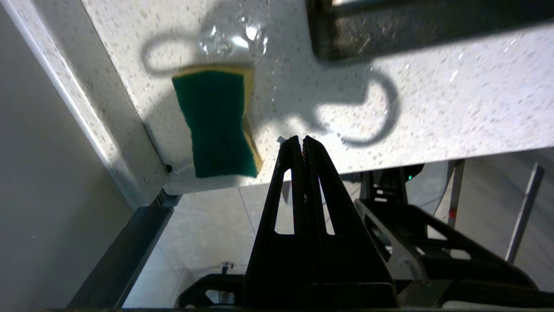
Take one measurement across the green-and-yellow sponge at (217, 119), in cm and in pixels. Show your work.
Real size ≈ 9.7 cm
Edges: (211, 63), (223, 175)
Size in pixels = √((223 - 211)² + (175 - 63)²) = 113 px
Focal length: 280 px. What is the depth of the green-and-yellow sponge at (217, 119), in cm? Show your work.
Depth = focal length × real size / size in pixels = 280 × 9.7 / 113 = 24.0 cm
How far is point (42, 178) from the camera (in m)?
0.176
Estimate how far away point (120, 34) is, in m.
0.221
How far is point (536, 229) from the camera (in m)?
0.766
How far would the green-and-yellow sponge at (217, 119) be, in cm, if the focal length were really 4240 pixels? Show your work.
Depth = focal length × real size / size in pixels = 4240 × 9.7 / 113 = 364.0 cm
